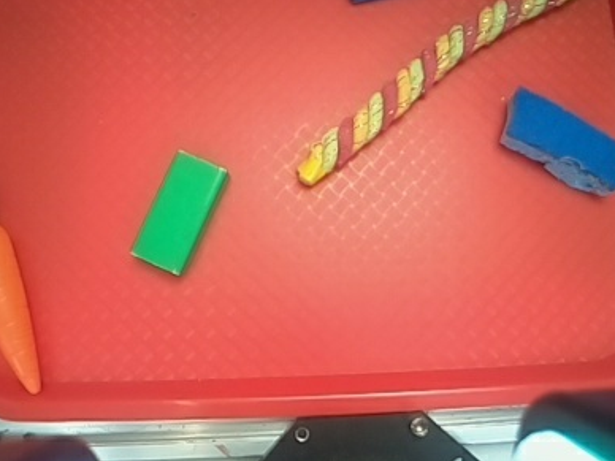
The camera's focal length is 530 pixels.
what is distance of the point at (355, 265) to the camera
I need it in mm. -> 285 millimetres
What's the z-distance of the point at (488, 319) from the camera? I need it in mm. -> 279 millimetres
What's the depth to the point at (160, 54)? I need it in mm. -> 304 millimetres
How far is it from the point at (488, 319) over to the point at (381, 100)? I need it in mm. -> 132 millimetres
